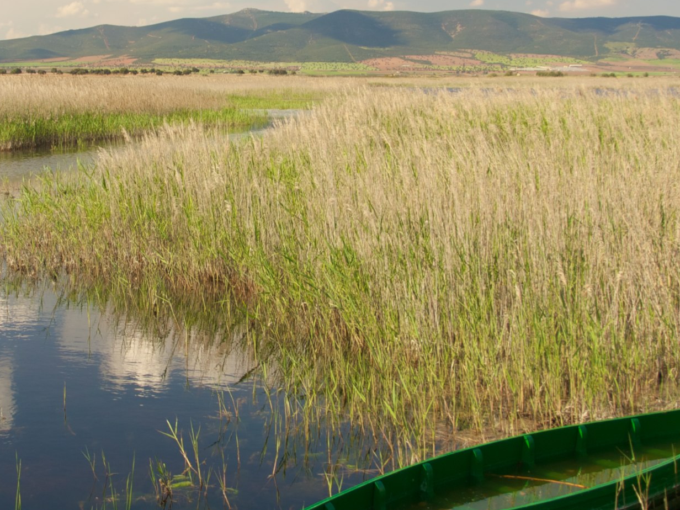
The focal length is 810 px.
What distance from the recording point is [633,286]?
270 inches

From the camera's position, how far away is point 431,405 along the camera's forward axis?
20.1 ft

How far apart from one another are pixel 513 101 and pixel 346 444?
47.6ft

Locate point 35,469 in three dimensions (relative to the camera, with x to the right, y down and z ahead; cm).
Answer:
(-202, 141, 536)

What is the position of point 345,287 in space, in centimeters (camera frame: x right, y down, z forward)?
(2, 27, 742)

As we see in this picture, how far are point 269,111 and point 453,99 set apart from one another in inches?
821

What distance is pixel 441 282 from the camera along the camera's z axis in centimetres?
698

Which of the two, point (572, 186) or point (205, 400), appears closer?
point (205, 400)

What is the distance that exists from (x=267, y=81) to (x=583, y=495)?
193 feet

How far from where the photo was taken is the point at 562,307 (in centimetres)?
665

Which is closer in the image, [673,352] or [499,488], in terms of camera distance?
[499,488]

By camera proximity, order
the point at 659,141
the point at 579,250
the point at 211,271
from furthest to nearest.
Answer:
the point at 659,141 > the point at 211,271 > the point at 579,250

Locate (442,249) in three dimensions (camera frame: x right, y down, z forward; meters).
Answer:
(0.86, -0.07, 7.30)

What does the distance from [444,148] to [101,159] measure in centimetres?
535

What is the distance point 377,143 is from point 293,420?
696 centimetres

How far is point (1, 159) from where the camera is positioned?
69.5 feet

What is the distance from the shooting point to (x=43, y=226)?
35.8ft

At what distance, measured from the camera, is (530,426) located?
5995 mm

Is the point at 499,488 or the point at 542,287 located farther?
the point at 542,287

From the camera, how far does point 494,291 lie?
22.3ft

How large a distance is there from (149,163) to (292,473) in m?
6.97

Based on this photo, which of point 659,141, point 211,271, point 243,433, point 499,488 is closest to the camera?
point 499,488

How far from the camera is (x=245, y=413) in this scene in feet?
21.0
